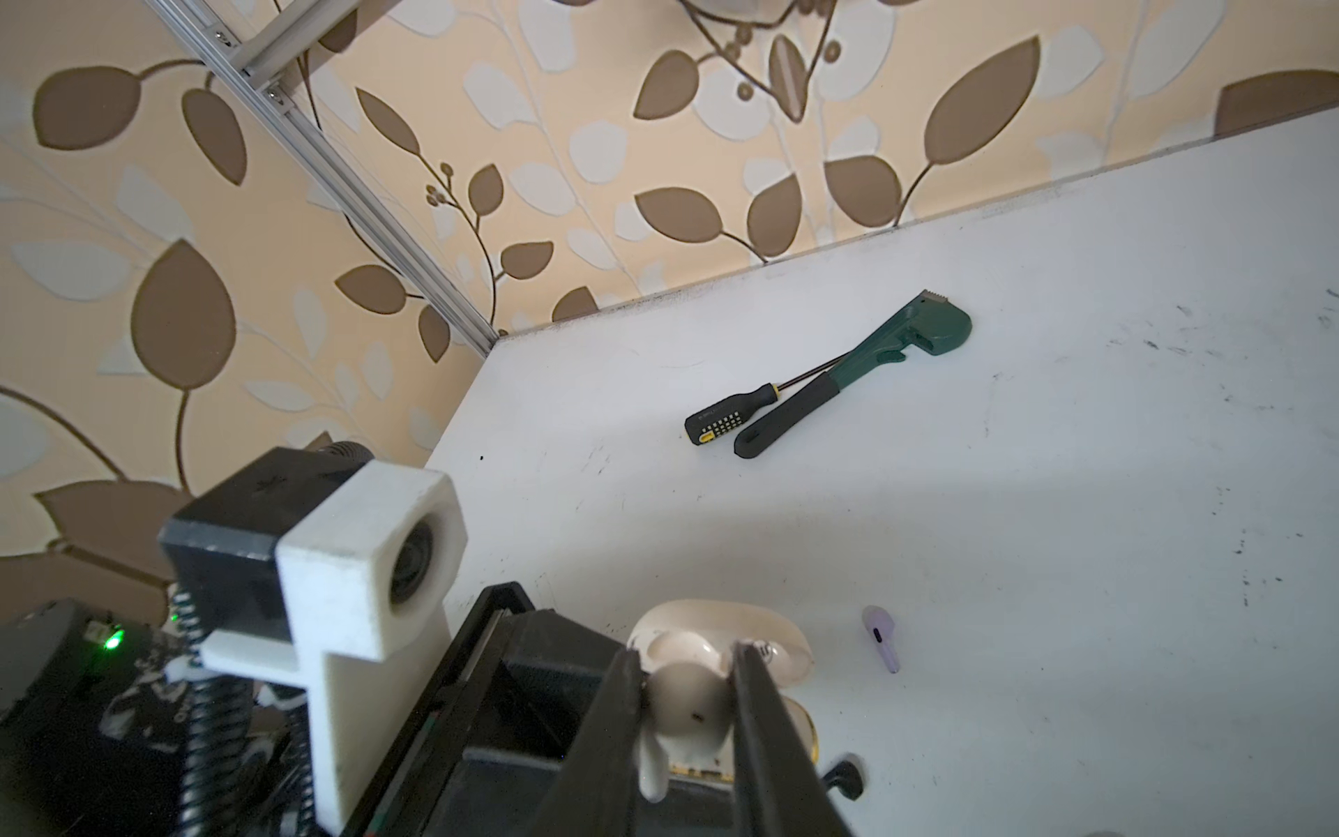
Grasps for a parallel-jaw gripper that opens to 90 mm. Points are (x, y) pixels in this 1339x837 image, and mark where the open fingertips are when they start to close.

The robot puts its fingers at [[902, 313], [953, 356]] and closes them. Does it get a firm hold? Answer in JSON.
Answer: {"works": false, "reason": "off_balance"}

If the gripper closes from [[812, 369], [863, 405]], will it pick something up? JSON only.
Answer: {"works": true}

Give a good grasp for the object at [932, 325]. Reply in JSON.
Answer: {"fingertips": [[824, 365], [868, 393]]}

